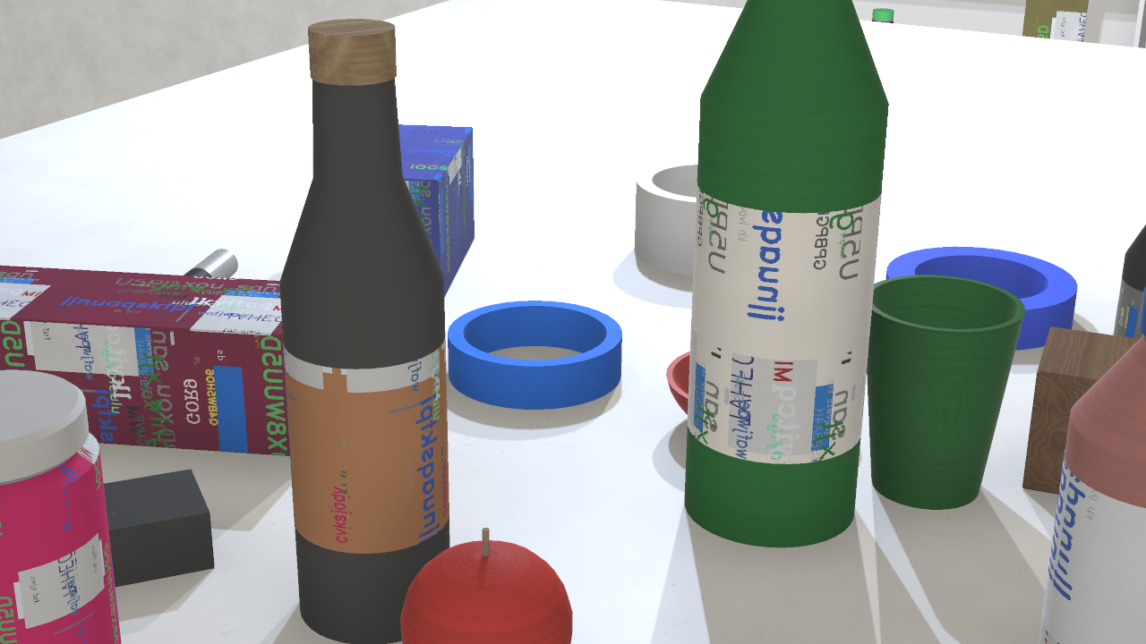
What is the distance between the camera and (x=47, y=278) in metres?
0.800

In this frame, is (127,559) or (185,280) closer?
(127,559)

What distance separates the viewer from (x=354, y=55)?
0.541m

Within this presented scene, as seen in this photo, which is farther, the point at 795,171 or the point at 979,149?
the point at 979,149

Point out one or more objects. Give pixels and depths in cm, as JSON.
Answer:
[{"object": "bottle", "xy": [363, 352], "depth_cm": 56.5}]

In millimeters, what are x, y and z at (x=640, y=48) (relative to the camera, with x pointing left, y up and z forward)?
(-69, 278, 1620)

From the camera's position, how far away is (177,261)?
1011mm

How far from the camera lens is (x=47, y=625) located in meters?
0.521

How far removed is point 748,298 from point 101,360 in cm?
31.3

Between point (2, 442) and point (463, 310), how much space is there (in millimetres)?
456

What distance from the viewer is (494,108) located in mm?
1385

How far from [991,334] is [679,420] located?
0.181 m

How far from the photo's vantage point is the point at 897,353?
0.688m

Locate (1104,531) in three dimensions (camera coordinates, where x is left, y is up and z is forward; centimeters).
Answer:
(-17.7, -7.0, 53.3)

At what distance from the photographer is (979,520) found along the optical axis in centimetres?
70.6

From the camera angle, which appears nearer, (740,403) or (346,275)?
(346,275)

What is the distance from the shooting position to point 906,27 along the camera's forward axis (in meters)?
1.735

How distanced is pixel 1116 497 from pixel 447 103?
955 millimetres
